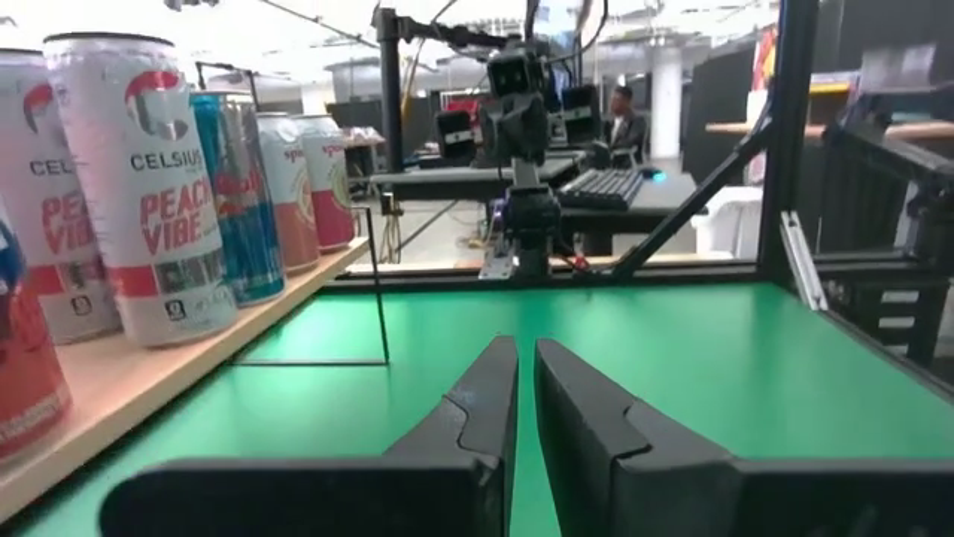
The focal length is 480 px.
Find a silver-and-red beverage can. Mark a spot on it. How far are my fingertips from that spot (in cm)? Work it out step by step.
Where the fingertips would meet: at (526, 357), depth: about 11.0 cm
Silver-and-red beverage can: at (279, 136), depth: about 35.7 cm
Forward = object depth - fingertip depth = 35.7 - 11.0 = 24.7 cm
Right of the fingertips: about -16.0 cm
Down from the fingertips: about -12.0 cm
Distance = sqrt(forward^2 + right^2 + down^2) = sqrt(24.7^2 + (-16.0)^2 + (-12.0)^2) = 31.8 cm
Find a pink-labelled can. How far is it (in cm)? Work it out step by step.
Location: (322, 140)
Edge pixels: (317, 115), (340, 246)
Apparent size = sqrt((340 - 317)^2 + (246 - 115)^2) = 133 px
Real size: about 11.7 cm
Depth = focal length * real size / apparent size = 480 * 11.7 / 133 = 42.2 cm
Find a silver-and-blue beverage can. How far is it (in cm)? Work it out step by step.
Location: (224, 109)
Edge pixels: (220, 91), (261, 300)
Apparent size = sqrt((261 - 220)^2 + (300 - 91)^2) = 213 px
Real size: about 13.2 cm
Depth = focal length * real size / apparent size = 480 * 13.2 / 213 = 29.7 cm
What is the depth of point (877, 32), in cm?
237.2
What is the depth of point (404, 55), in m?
1.252
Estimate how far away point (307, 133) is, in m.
0.413
